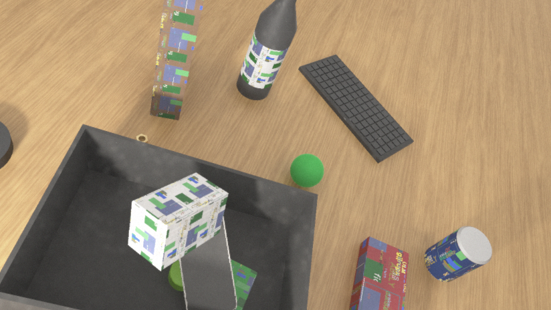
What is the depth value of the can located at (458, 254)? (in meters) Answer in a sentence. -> The can located at (458, 254) lies at roughly 0.754 meters from the camera.
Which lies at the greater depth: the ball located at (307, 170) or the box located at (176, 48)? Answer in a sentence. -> As for the ball located at (307, 170) and the box located at (176, 48), the farther away is the ball.
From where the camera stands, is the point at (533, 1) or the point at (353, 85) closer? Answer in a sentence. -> Of the point at (353, 85) and the point at (533, 1), the one nearer the lens is the point at (353, 85).
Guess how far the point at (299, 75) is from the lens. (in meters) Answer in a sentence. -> Looking through the camera, the point at (299, 75) is about 1.028 meters away.
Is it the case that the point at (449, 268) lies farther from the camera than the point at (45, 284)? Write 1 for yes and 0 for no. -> 1
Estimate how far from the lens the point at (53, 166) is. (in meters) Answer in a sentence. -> As far as I can tell, the point at (53, 166) is 0.715 meters from the camera.
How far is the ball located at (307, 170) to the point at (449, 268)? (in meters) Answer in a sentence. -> The distance separating the ball located at (307, 170) and the point at (449, 268) is roughly 0.321 meters.
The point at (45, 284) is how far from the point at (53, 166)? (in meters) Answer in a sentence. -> The vector from the point at (53, 166) to the point at (45, 284) has a length of 0.200 meters.
